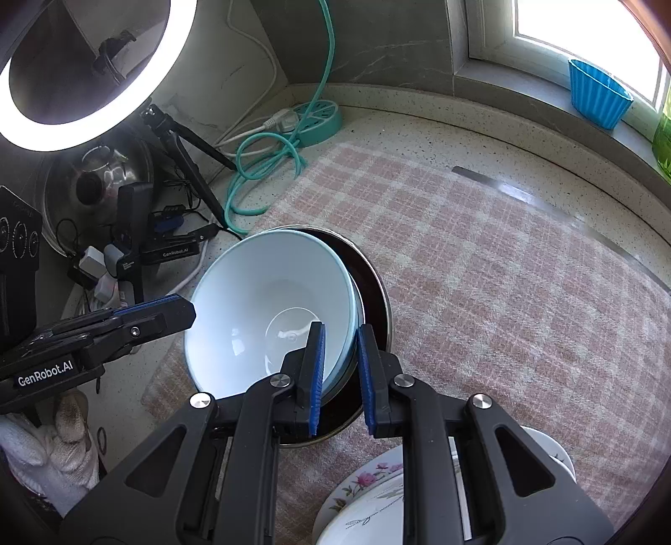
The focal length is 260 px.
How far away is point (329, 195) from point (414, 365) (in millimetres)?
195

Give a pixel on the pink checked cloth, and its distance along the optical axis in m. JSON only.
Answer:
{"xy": [482, 272], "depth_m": 0.196}

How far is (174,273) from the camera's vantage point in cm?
34.6

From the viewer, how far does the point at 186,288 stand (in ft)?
1.042

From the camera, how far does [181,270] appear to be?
343mm

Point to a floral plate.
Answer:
[368,499]

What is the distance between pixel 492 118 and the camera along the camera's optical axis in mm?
277

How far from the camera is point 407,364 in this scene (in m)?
0.181

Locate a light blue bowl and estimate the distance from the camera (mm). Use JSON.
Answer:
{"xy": [272, 293], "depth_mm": 167}

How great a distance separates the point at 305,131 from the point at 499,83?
31.0 cm

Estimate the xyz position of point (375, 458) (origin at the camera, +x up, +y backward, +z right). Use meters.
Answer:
(-0.126, -0.132, 0.026)

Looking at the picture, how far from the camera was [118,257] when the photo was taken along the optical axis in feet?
0.768

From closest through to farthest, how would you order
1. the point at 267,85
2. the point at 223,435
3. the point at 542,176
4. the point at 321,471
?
1. the point at 223,435
2. the point at 321,471
3. the point at 542,176
4. the point at 267,85

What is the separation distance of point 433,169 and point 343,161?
0.358 feet

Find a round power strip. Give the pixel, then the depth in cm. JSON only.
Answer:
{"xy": [314, 118], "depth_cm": 38.3}

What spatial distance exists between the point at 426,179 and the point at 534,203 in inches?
5.59

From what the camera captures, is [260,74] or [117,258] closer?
[117,258]

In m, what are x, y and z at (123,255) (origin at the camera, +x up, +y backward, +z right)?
(0.012, -0.237, -0.261)

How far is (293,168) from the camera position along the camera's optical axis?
14.77 inches

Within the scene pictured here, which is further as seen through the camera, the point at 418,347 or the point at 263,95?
the point at 263,95

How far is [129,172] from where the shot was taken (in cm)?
39.5
